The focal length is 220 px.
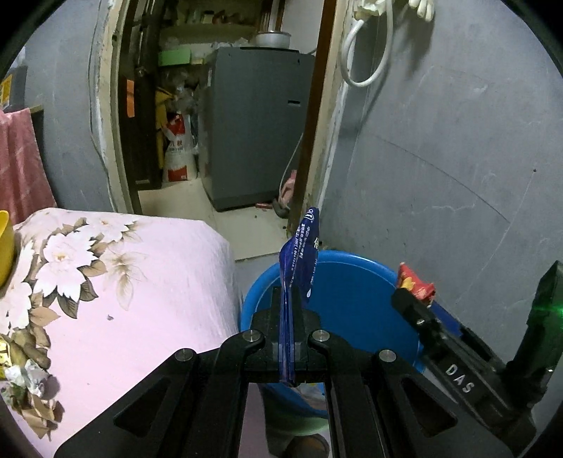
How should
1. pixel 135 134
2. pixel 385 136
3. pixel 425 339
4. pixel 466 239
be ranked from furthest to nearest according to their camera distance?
pixel 135 134
pixel 385 136
pixel 466 239
pixel 425 339

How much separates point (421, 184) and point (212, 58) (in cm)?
97.6

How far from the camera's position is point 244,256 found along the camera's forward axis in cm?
93.1

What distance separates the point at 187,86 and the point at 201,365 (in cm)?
157.3

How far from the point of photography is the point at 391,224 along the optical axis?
0.649 meters

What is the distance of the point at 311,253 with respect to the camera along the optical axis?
5.71 inches

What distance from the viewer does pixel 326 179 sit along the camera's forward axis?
0.799 metres

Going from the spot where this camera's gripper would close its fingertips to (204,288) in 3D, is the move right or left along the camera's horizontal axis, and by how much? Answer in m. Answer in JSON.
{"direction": "left", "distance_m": 0.076}

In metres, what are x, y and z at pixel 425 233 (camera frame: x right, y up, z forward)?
(0.415, 0.013, 0.525)

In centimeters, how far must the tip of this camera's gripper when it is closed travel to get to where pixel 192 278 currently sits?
11.4

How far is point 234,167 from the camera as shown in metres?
1.016

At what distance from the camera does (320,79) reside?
0.603 meters

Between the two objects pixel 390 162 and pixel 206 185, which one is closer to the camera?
pixel 390 162

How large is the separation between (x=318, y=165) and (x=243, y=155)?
41.5 cm

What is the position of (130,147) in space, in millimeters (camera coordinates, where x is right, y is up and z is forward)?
(-969, 572, 1039)

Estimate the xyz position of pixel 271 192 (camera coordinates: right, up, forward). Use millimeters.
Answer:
(-59, 253, 1198)

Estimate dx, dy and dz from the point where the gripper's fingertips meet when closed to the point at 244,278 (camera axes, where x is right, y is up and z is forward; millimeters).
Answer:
(-149, -127, 709)

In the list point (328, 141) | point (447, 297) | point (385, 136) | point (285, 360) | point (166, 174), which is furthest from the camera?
point (166, 174)

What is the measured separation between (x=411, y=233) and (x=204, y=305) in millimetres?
614

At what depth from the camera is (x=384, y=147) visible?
2.002 ft

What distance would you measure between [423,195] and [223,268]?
1.846 feet

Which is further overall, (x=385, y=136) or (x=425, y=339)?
(x=385, y=136)

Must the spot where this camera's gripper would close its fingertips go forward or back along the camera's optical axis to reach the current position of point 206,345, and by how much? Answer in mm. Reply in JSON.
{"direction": "forward", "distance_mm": 21}

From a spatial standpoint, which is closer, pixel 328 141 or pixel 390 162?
pixel 390 162

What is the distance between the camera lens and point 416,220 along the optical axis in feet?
1.802

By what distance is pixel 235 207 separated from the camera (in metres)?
1.203

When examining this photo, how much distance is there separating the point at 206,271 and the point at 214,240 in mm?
68
